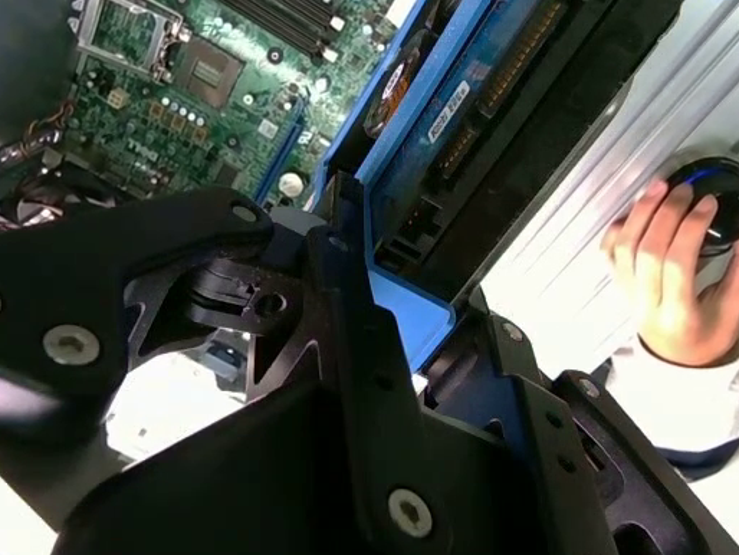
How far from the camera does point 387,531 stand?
61 mm

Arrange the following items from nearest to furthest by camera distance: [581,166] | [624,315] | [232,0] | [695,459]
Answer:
1. [232,0]
2. [581,166]
3. [624,315]
4. [695,459]

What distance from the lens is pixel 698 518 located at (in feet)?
0.308

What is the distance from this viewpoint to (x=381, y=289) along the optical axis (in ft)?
0.442

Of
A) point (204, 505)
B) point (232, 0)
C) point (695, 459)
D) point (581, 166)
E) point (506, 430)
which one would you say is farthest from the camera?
point (695, 459)

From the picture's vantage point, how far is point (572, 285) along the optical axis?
50.4 centimetres

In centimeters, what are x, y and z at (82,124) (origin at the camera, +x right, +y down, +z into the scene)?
(-23.1, -12.3, 44.6)

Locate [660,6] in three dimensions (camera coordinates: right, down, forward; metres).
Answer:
(0.059, -0.055, 0.116)

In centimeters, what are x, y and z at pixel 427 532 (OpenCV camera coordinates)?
(0.7, 2.9, 6.5)

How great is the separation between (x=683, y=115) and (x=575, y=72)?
363mm

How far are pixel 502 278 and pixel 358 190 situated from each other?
0.379m

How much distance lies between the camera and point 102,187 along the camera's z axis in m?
0.409

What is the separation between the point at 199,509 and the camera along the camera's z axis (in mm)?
60

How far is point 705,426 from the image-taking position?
0.525 m

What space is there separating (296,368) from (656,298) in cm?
40.4

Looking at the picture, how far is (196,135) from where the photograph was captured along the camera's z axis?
43.8 centimetres

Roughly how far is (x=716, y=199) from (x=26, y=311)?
44.4 cm

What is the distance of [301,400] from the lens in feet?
0.267

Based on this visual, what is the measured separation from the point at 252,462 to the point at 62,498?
0.069 feet

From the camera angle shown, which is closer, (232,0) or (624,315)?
(232,0)

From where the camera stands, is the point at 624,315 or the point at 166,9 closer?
the point at 166,9

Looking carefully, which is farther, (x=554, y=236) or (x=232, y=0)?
(x=554, y=236)

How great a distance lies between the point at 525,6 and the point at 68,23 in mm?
376
